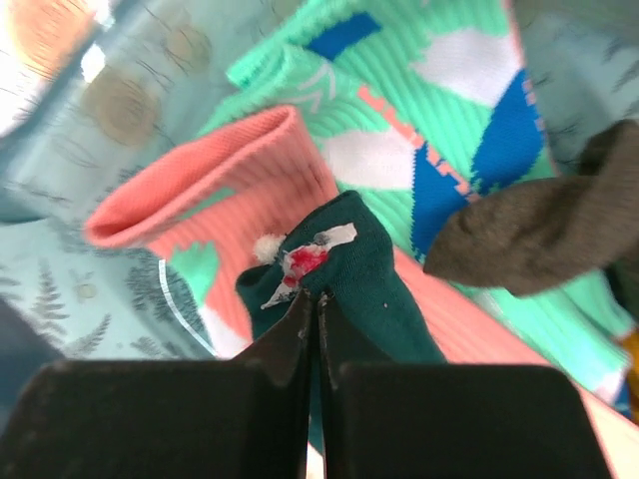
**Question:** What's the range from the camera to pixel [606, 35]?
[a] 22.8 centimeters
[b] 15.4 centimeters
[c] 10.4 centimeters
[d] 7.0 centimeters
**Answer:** b

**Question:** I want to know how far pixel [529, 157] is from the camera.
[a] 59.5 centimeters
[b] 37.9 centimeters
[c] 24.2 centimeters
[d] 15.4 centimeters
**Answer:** d

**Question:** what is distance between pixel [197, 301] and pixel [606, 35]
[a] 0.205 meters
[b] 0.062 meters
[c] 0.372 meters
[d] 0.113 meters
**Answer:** a

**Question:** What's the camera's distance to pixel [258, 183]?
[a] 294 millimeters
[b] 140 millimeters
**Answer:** b

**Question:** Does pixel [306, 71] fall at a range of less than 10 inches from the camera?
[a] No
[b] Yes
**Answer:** b

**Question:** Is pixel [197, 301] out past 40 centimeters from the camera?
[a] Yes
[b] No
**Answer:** b

